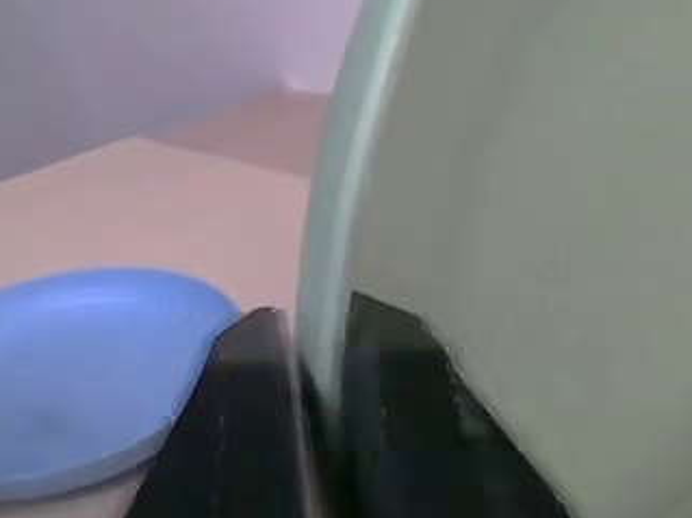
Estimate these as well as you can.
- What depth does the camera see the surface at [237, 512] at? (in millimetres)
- 62 millimetres
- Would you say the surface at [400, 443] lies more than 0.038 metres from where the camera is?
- yes
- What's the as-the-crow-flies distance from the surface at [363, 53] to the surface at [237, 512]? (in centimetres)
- 4.0 centimetres
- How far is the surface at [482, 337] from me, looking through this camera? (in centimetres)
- 11.8 centimetres
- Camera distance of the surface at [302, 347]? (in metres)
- 0.080 metres
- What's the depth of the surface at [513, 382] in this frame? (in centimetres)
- 12.5 centimetres
